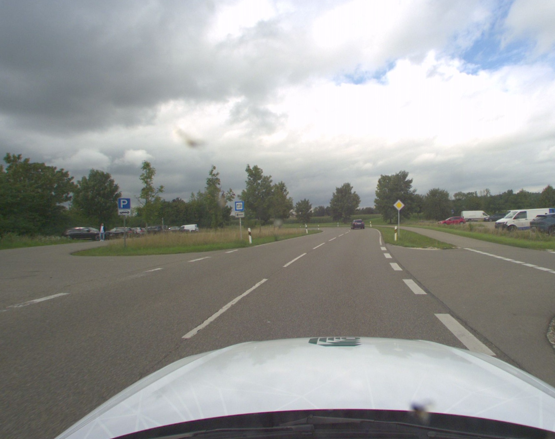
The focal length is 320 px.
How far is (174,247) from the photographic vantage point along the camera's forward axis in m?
18.3

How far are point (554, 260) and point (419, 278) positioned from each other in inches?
224

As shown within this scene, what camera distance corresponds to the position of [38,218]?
129ft

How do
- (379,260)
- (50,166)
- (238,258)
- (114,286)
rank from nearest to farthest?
(114,286) < (379,260) < (238,258) < (50,166)

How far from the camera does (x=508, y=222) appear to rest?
23247mm

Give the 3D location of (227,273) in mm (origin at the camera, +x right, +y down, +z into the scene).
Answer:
(-1283, 1470, 9131)

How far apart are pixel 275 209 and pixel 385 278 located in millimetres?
35898

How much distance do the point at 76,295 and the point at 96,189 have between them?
55.5 meters

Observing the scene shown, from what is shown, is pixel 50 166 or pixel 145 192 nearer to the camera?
pixel 145 192

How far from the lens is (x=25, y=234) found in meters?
36.4

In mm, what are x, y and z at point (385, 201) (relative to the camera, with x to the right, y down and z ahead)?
(22622, -3623, 62546)

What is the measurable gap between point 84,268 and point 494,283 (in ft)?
40.1

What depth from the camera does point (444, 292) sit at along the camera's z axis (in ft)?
19.5

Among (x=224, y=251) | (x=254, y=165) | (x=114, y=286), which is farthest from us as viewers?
(x=254, y=165)

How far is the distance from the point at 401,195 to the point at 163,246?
52919 mm

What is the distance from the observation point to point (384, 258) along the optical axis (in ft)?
37.3

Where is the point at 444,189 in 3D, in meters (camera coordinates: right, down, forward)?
(40.20, -7.05, 69.67)

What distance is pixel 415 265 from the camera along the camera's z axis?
9540 millimetres

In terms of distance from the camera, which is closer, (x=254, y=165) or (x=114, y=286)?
(x=114, y=286)

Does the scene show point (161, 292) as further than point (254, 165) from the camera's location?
No

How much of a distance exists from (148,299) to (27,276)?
19.3ft

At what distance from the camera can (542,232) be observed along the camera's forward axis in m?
17.4

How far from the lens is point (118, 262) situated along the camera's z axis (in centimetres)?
1315
